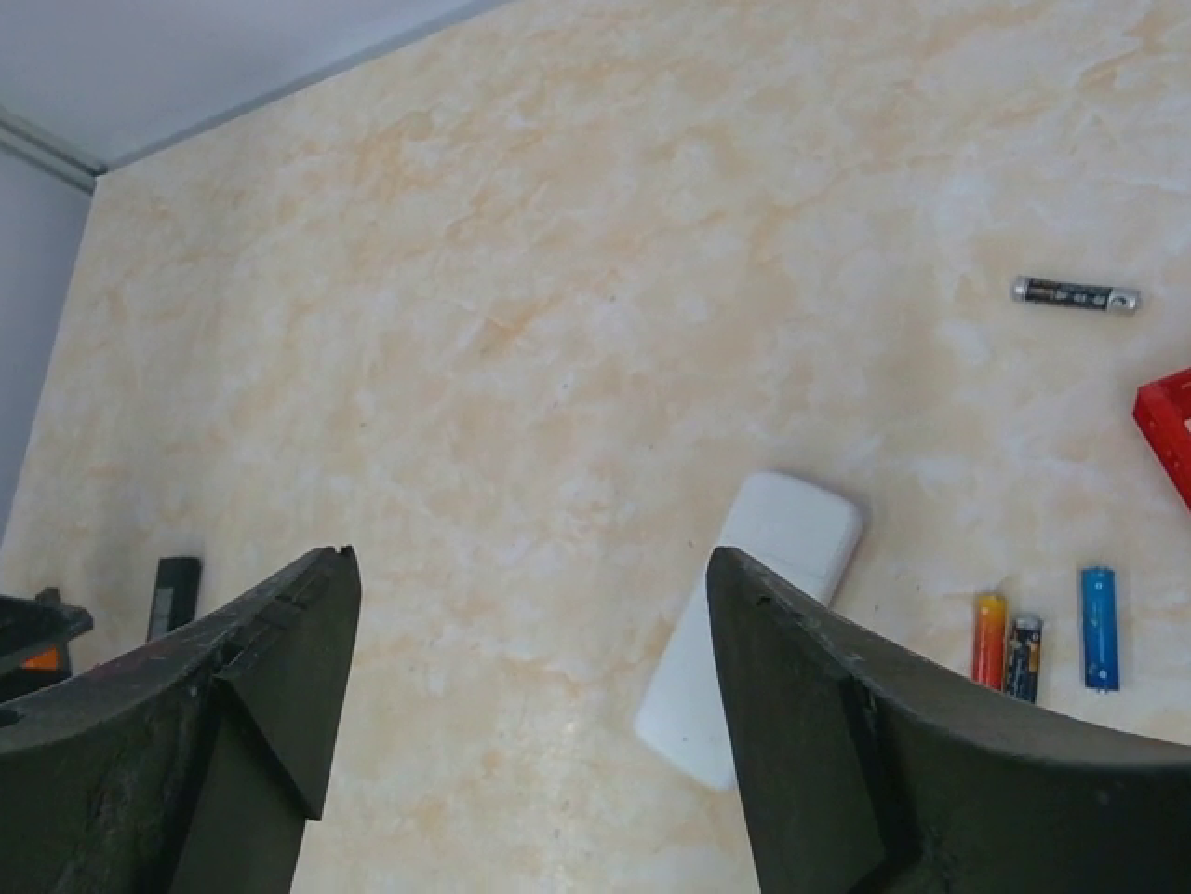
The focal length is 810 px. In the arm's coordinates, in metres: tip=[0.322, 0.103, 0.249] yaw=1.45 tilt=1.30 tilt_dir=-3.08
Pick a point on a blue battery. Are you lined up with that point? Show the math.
Blue battery: pixel (1097, 578)
Going straight down, the gripper lands at: (835, 677)
Offset right in the image ≈ 0.098 m
Offset up in the image ≈ 0.028 m
Image right, in the arm's axes = (cos(yaw), sin(yaw)) = (cos(1.45), sin(1.45)) = (0.121, 0.993)
Image up, in the arm's axes = (-sin(yaw), cos(yaw)) = (-0.993, 0.121)
Move = offset right × image right + offset up × image up = 0.098 × (0.121, 0.993) + 0.028 × (-0.993, 0.121) = (-0.016, 0.101) m
Target = tip + move = (0.322, 0.103) + (-0.016, 0.101) = (0.306, 0.204) m
Length of the move = √((-0.016)² + 0.101²) = 0.102 m
Lined up (within 0.02 m)? 0.102 ≥ 0.02, so no
